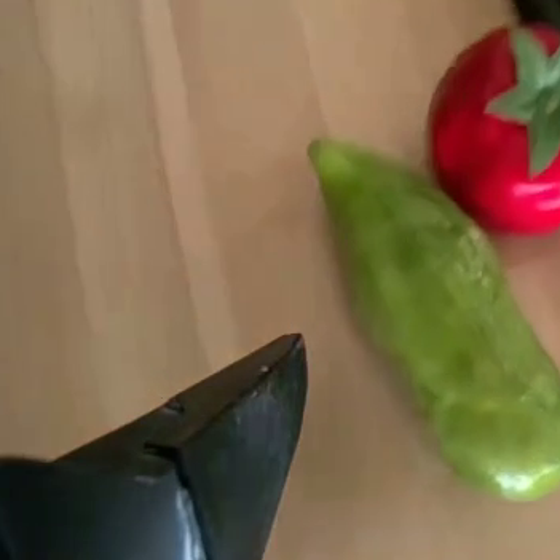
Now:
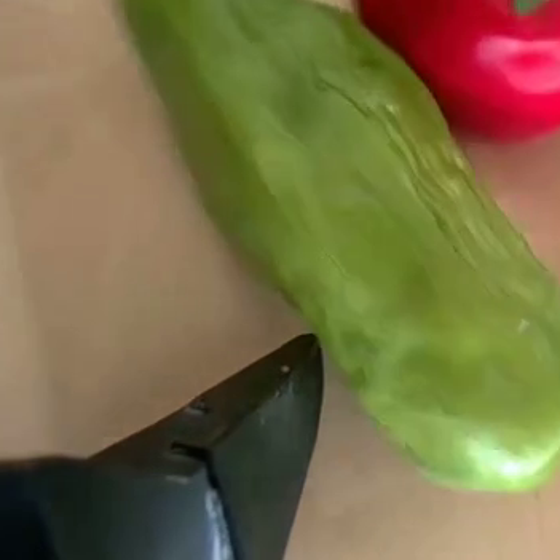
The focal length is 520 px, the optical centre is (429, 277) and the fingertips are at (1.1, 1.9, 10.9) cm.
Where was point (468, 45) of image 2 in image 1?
[505, 188]
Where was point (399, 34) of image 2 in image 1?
[463, 182]
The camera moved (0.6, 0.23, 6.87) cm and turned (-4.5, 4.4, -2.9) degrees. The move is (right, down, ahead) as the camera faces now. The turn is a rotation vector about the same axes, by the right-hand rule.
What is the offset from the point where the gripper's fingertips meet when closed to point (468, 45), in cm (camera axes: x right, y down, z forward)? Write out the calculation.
Same point in image 1: (505, 188)
Lens distortion: small
With the camera's turn undone = (505, 188) rotated by (4.5, -4.4, 2.9) degrees = (471, 149)
Parallax in y = 149 - 45 = 104 px
Pixels from centre = 149 - 277 = -128 px
Depth = (focal length * move down - pixels from centre * move ahead) / parallax = (520 * 0.23 - (-128) * 6.87) / 104 = (119.6 - (-879.36)) / 104 = 998.96 / 104 = 9.6 cm
Right of the camera = (x - centre x) * depth / focal length = (468 - 429) * 9.6 / 520 = 0.7 cm
Down from the camera = (y - centre y) * depth / focal length = (45 - 277) * 9.6 / 520 = -4.3 cm
From the fingertips = (right, down, depth) - fingertips = (0.7, -4.3, 9.6) - (1.1, 1.9, 10.9) = (-0.4, -6.2, -1.3) cm
If I closed now, would that point be between the fingertips? no
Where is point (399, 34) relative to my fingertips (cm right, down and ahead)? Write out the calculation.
Same point in image 1: (463, 182)
Lens distortion: small
With the camera's turn undone = (463, 182) rotated by (4.5, -4.4, 2.9) degrees = (429, 140)
Parallax in y = 140 - 34 = 106 px
Pixels from centre = 140 - 277 = -137 px
Depth = (focal length * move down - pixels from centre * move ahead) / parallax = (520 * 0.23 - (-137) * 6.87) / 106 = (119.6 - (-941.19)) / 106 = 1060.79 / 106 = 10.0 cm
Right of the camera = (x - centre x) * depth / focal length = (399 - 429) * 10.0 / 520 = -0.6 cm
Down from the camera = (y - centre y) * depth / focal length = (34 - 277) * 10.0 / 520 = -4.7 cm
From the fingertips = (right, down, depth) - fingertips = (-0.6, -4.7, 10.0) - (1.1, 1.9, 10.9) = (-1.7, -6.6, -0.9) cm
If I closed now, would that point be between the fingertips? no
